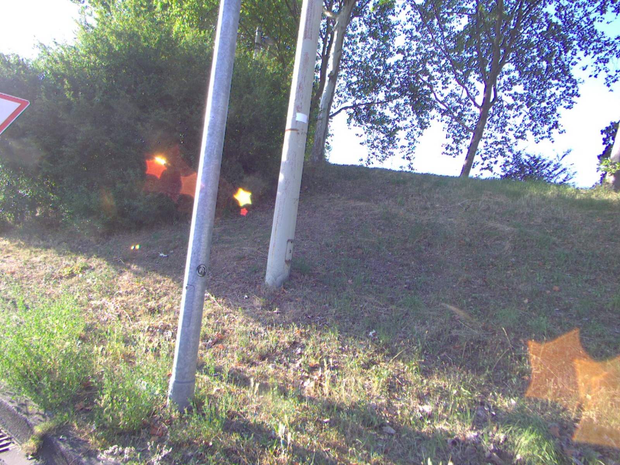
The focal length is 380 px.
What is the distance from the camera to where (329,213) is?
9.42 meters

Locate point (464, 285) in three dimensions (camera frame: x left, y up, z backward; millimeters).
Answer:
(-2336, -780, -5835)

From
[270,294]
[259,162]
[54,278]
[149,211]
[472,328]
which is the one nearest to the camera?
[472,328]

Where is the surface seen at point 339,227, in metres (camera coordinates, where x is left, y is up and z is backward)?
(-0.64, 0.11, -8.29)

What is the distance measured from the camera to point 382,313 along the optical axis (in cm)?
496

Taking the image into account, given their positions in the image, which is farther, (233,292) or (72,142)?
(72,142)

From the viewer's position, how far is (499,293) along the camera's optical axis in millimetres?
5594

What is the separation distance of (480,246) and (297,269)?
3.68m

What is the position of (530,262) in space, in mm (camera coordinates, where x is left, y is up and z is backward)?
(-3732, -503, -6582)

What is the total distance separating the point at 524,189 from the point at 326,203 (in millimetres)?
5394

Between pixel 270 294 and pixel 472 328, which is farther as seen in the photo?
pixel 270 294

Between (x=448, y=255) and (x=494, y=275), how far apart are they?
99 centimetres

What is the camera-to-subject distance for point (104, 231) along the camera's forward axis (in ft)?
28.0

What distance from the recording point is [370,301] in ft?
17.3

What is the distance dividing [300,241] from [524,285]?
385cm

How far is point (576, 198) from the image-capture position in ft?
31.6

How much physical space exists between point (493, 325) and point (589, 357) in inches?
38.1

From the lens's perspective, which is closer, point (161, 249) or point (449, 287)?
point (449, 287)

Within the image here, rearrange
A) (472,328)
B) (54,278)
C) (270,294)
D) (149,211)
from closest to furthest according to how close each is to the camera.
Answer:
(472,328) → (270,294) → (54,278) → (149,211)

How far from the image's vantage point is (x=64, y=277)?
6532 mm

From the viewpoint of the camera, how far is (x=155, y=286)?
5911 mm

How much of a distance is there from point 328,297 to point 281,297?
660 millimetres

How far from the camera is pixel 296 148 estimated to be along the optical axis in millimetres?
5680
